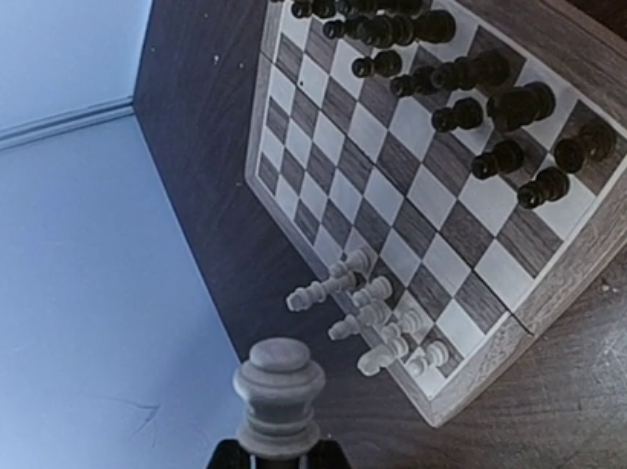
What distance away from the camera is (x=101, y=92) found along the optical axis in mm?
829

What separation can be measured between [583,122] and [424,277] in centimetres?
15.0

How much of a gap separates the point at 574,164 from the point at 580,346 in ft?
0.437

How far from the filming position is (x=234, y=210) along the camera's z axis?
607mm

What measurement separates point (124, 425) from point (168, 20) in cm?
59.4

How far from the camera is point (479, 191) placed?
26.2 cm

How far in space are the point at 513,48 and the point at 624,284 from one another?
0.423ft

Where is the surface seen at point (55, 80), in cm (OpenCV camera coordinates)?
(-41.2, -24.4, 73.4)

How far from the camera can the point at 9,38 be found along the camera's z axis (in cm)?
59.1

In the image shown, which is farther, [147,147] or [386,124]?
[147,147]

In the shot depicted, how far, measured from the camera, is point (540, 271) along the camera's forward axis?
244mm

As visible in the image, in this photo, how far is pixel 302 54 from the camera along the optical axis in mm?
348

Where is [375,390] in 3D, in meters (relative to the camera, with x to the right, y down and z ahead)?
(0.059, 0.145, 0.469)

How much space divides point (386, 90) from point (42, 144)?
756 millimetres

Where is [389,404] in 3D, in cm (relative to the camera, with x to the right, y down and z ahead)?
(7.0, 15.6, 45.7)

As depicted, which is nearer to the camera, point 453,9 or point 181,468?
point 453,9

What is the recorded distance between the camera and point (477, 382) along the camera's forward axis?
0.308 m

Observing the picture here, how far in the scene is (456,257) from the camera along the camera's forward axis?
291 mm

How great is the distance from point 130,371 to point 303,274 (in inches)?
16.19

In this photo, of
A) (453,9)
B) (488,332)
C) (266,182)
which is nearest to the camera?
(453,9)

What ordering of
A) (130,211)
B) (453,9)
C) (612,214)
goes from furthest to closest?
(130,211) → (453,9) → (612,214)

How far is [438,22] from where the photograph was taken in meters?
0.234

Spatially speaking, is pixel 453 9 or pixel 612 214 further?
pixel 453 9
